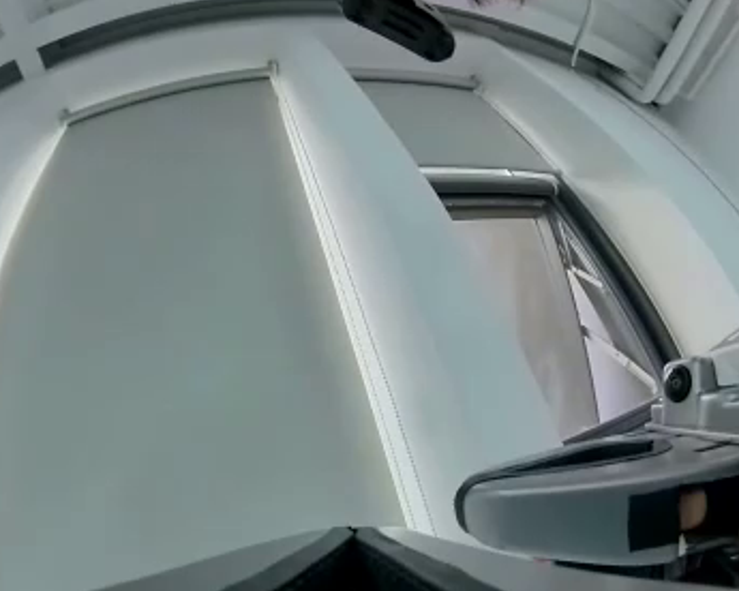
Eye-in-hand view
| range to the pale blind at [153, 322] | 18 inches. |
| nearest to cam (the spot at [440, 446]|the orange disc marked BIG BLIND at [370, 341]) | Can't see any orange disc marked BIG BLIND. |
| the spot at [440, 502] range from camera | 11 inches. |
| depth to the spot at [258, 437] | 15 inches. |
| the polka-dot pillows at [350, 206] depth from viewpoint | Can't see any polka-dot pillows. |
